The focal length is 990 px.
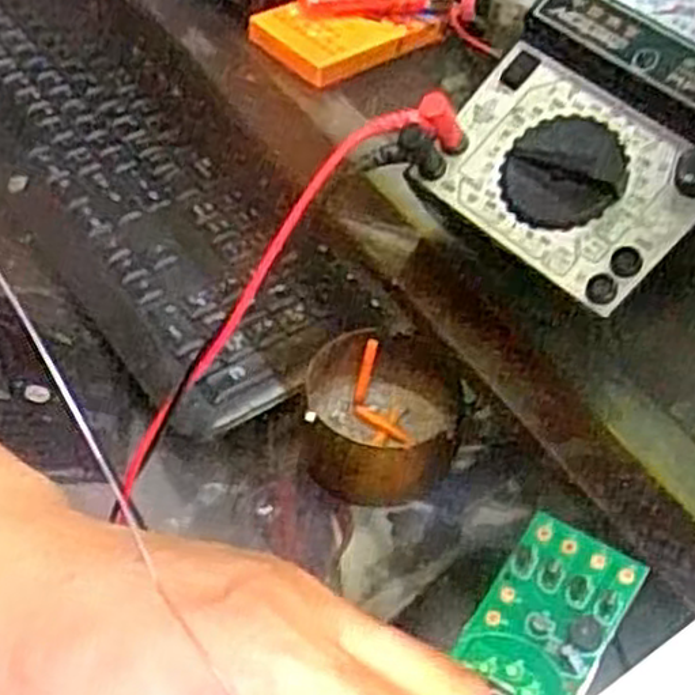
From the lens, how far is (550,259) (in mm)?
366

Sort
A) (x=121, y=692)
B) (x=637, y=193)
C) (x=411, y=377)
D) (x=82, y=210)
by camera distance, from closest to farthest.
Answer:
(x=121, y=692), (x=637, y=193), (x=411, y=377), (x=82, y=210)

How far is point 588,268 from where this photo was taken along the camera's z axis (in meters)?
0.357

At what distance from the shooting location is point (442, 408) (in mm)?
516

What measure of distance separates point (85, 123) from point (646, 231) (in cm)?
41.7

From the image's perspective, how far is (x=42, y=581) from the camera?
23.2cm

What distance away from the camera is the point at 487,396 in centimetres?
51.4

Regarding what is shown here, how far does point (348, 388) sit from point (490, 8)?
20.8cm

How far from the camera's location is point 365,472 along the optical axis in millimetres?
457

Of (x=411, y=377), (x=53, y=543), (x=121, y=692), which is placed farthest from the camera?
(x=411, y=377)

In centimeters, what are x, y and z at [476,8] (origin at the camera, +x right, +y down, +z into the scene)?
(6.7, -17.4, 52.4)

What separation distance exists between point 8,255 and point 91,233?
2.05 inches

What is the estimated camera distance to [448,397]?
51.8 centimetres

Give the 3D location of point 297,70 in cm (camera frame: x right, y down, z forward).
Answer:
(-2.5, -13.7, 50.5)

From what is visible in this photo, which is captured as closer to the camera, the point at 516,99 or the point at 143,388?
the point at 516,99

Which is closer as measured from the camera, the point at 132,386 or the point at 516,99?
the point at 516,99

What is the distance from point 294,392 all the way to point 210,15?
8.25 inches

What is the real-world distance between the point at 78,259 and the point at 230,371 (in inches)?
4.98

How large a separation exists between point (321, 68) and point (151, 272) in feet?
0.488

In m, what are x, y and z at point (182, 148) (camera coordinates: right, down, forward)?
(-0.102, -0.122, 0.628)

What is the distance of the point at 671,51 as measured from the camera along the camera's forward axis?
365mm

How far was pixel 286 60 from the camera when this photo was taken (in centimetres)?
50.9
